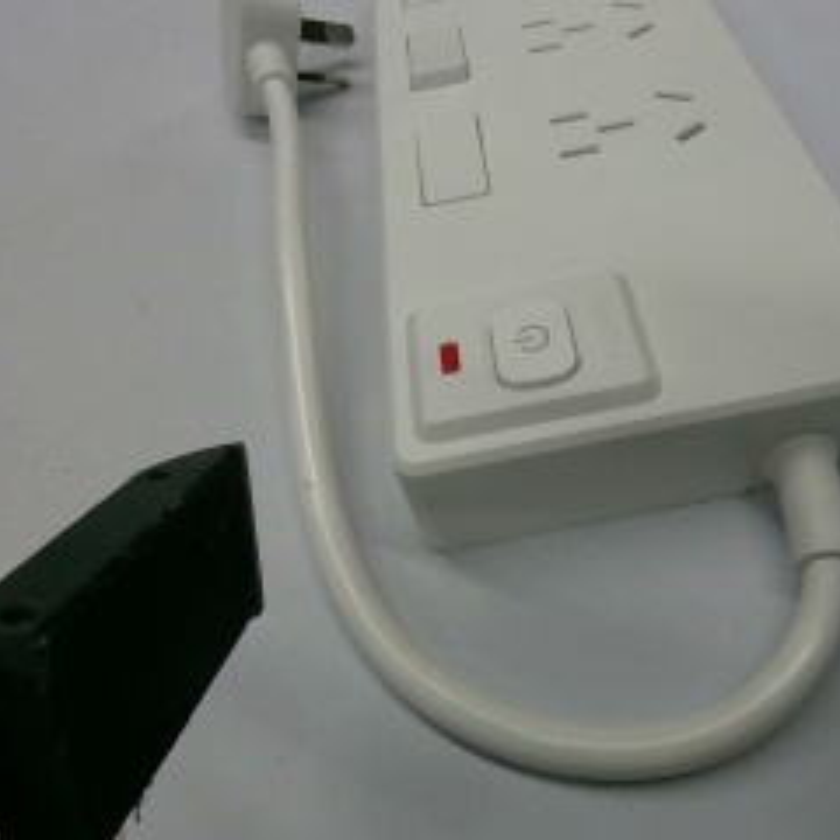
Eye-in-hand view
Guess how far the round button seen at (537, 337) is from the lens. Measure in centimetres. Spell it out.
twelve centimetres
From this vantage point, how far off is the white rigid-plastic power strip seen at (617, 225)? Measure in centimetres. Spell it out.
fourteen centimetres
